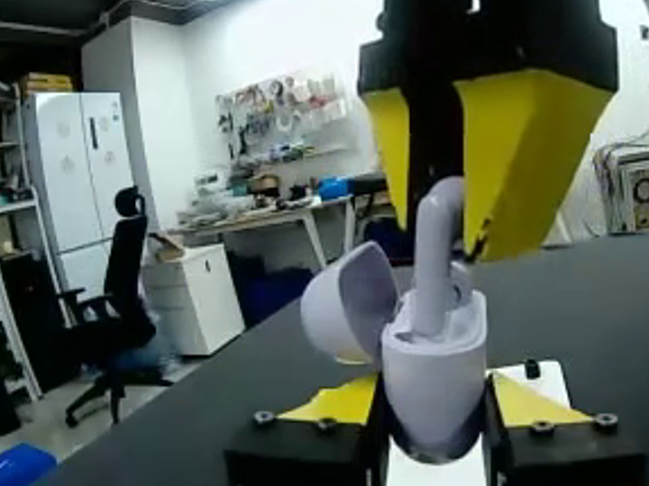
Looking at this photo, what's the depth of the lavender earbud case at column 433, row 369, in centimetres?
9 centimetres
How much greater is the camera distance to pixel column 215, row 227 than to pixel column 611, row 328, in centimetres?
289 centimetres
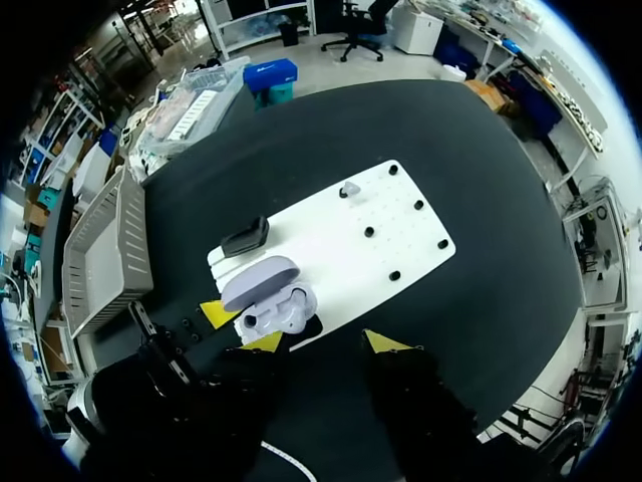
Looking at this photo, what's the depth of pixel column 330, row 431, in centimetres?
21 centimetres
How much greater is the camera distance to pixel column 338, row 223 than to pixel column 165, row 347, in centimetres?
15 centimetres
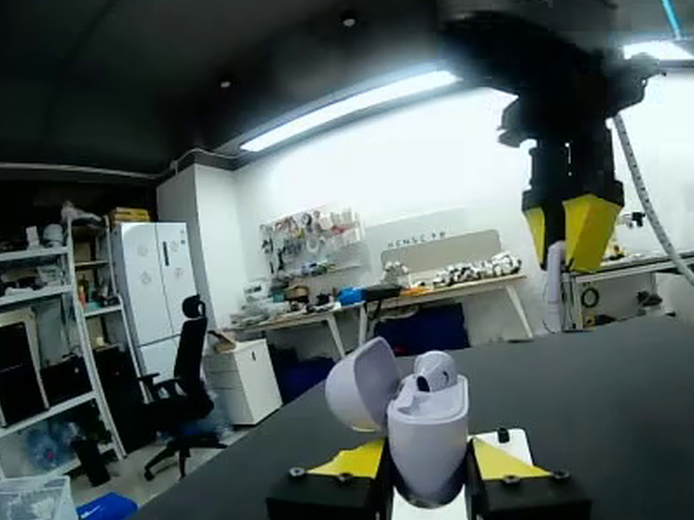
Looking at this photo, what's the depth of the lavender case at column 427, row 428, in centimetres?
8 centimetres
